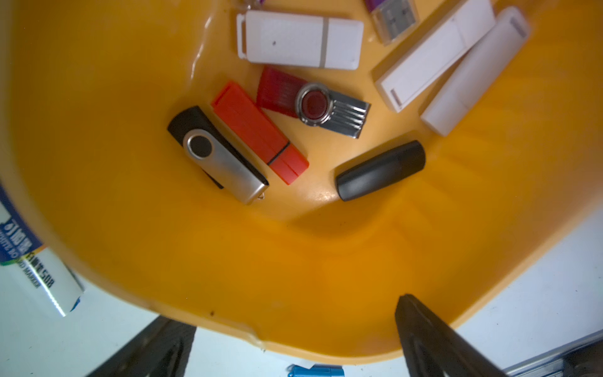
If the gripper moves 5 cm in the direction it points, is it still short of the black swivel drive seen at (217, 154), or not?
no
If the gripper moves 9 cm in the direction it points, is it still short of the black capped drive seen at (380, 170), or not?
no
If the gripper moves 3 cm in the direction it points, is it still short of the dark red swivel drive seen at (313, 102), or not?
yes
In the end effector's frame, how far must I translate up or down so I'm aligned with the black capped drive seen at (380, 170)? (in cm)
The up/down offset of the black capped drive seen at (380, 170) from the tool axis, in the tool frame, is 4.1 cm up.
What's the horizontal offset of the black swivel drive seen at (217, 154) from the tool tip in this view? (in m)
Lining my fingers up with the black swivel drive seen at (217, 154) takes a sideways move of 0.042 m to the left.
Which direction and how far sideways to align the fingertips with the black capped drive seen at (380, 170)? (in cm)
The arm's lateral step to align the jaws with the black capped drive seen at (380, 170) is 4.7 cm to the right.
